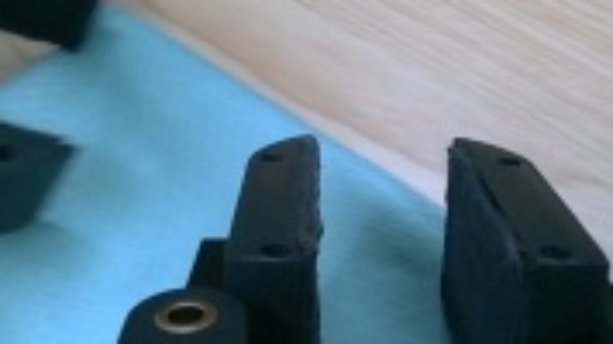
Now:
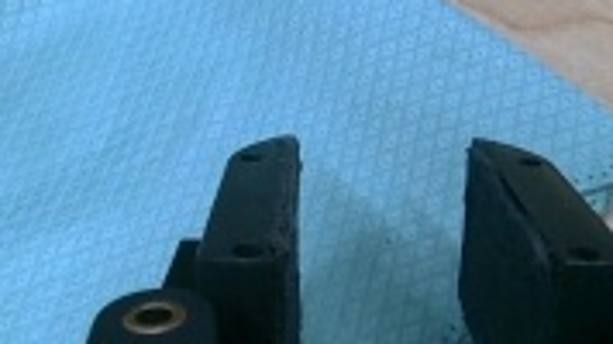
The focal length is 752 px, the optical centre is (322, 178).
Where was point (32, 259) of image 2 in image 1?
out of view
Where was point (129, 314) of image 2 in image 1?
on the gripper
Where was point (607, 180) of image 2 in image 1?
out of view
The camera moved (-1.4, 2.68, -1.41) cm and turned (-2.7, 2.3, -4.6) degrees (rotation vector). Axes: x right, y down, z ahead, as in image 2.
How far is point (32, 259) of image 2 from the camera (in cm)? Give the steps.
Same point in image 1: out of view, so can't triangulate
Depth ≈ 12.4 cm
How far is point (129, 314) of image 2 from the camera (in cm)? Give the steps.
Same point in image 1: it moves with the camera, so can't triangulate
Depth ≈ 6.8 cm
